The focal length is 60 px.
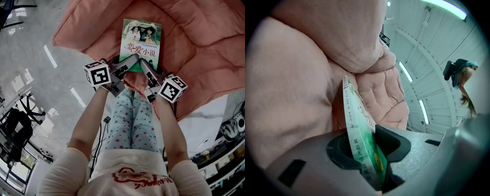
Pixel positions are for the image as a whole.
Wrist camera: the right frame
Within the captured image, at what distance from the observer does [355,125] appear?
6.9cm

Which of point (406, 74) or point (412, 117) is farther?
point (412, 117)

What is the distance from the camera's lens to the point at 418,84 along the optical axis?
7.630 ft

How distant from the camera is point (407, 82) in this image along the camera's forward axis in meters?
3.172

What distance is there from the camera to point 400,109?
19.18 inches

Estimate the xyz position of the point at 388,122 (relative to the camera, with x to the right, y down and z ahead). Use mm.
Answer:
(148, 183, 387)

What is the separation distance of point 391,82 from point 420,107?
3588 mm

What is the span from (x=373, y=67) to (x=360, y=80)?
121 millimetres

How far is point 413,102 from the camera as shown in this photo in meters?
3.177

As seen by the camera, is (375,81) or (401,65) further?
(401,65)

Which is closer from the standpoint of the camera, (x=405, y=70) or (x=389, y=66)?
(x=389, y=66)

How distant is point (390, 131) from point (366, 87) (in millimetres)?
295

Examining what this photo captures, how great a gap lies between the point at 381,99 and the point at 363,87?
0.604ft

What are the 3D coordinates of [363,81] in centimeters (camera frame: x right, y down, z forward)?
(-2.4, -9.4, 32.8)

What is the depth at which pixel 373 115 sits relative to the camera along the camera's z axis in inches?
14.56

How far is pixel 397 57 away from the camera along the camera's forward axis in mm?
3013

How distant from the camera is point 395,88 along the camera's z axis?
49.5 cm
